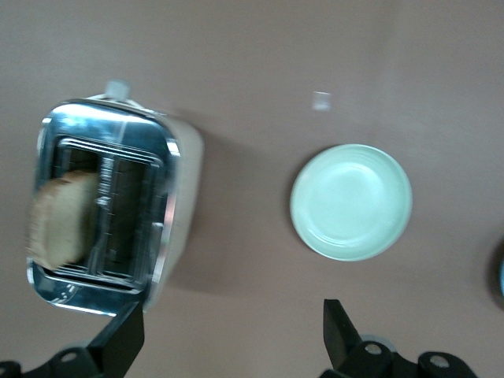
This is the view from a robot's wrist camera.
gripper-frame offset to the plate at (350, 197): right by 17 cm / up by 2 cm / forward by 36 cm
